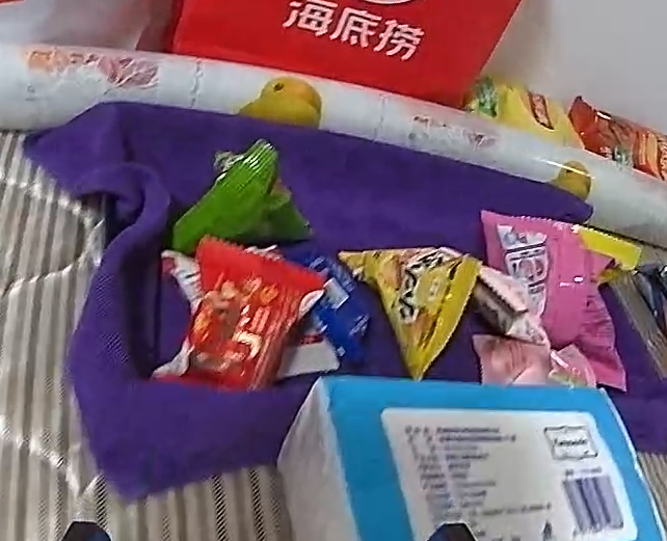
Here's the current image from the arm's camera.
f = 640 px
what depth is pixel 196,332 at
Around 9.9 inches.
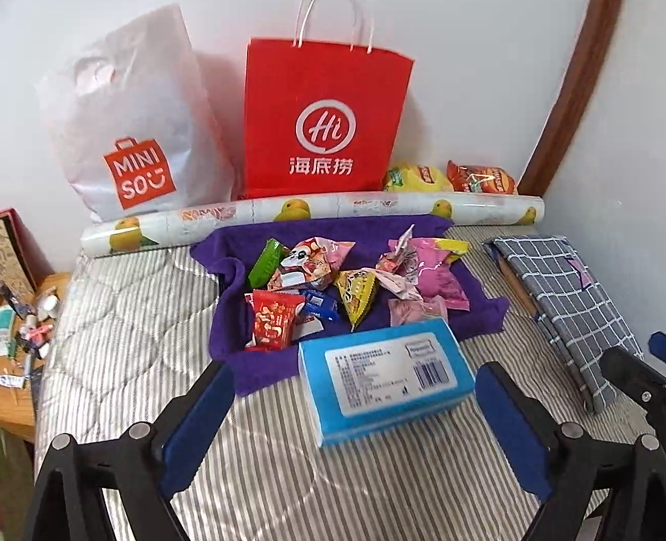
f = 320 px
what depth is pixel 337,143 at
Around 17.0 inches.
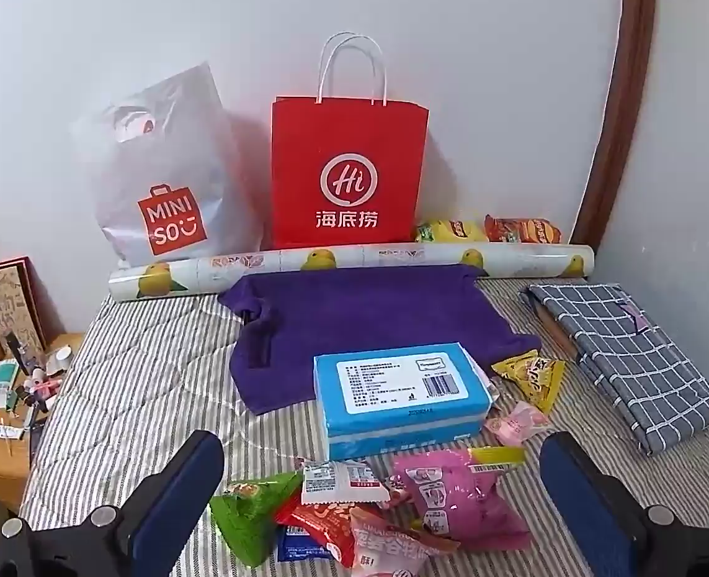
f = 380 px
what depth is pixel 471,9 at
Around 20.1 inches.
